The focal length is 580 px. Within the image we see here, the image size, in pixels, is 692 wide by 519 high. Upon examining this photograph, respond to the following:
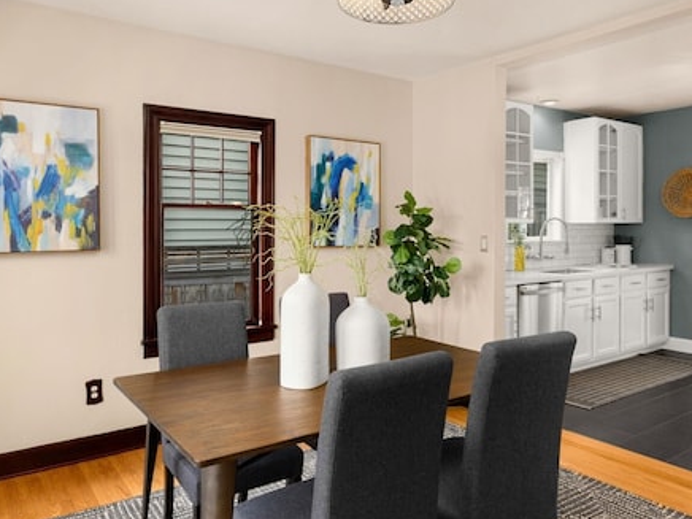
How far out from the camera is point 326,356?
6.99ft

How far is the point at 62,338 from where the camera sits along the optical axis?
125 inches

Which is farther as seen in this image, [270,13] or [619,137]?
[619,137]

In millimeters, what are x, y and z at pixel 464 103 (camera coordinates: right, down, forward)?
(866, -1144, 4222)

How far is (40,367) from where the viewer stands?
10.2 ft

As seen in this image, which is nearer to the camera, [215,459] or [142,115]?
[215,459]

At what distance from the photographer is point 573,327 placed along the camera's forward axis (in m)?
5.19

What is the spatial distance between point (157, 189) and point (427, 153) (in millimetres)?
2133

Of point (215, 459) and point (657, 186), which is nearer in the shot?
point (215, 459)

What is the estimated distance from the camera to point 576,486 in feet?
9.97

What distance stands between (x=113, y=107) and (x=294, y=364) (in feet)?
6.83

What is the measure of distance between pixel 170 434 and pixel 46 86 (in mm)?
2287

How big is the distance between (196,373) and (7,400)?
141 cm

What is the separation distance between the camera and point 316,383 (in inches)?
82.1

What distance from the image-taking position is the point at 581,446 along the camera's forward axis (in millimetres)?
3534

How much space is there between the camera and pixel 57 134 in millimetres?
3053

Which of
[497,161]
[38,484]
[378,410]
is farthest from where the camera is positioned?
[497,161]

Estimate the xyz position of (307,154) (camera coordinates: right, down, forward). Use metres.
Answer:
(-0.28, -0.74, 4.06)

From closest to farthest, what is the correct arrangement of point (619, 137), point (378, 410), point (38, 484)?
1. point (378, 410)
2. point (38, 484)
3. point (619, 137)

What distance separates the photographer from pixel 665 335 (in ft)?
20.5

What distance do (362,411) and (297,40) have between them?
2831 millimetres

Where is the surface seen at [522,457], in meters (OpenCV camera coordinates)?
(0.56, 0.62, 1.87)

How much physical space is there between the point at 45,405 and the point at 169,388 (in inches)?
58.7
